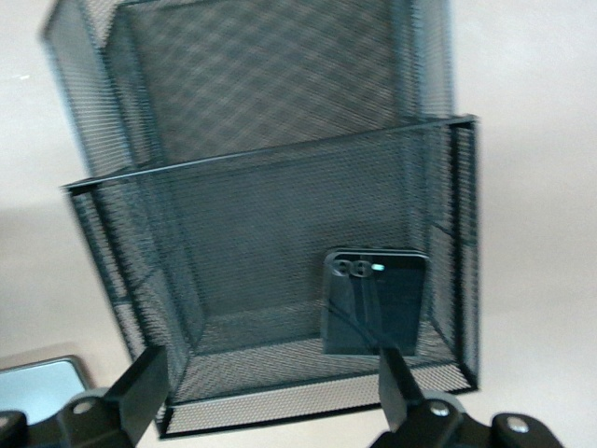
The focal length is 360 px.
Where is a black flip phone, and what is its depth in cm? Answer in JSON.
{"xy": [372, 301], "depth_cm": 25.6}
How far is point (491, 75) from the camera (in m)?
0.348
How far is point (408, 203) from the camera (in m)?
0.378
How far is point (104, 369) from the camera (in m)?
0.431
